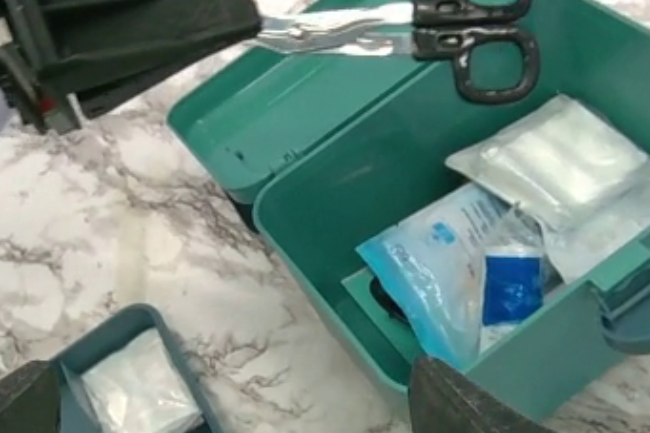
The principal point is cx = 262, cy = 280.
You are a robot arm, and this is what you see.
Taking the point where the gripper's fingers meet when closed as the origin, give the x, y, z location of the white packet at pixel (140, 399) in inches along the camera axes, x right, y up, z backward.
[-3.0, -2.4, -14.0]
